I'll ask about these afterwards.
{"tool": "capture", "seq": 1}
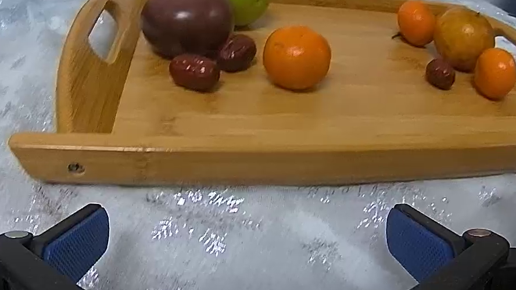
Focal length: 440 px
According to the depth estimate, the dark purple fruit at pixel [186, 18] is 10.8 inches from the camera.
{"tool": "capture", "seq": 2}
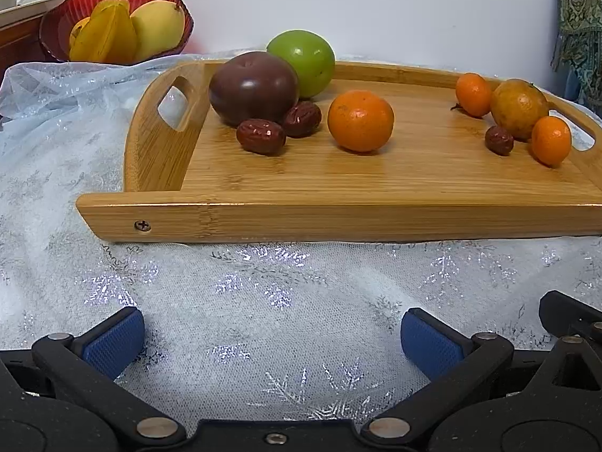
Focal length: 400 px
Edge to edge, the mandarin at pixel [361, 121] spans 1.7 inches.
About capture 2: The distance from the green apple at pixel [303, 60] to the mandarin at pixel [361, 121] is 3.8 inches.
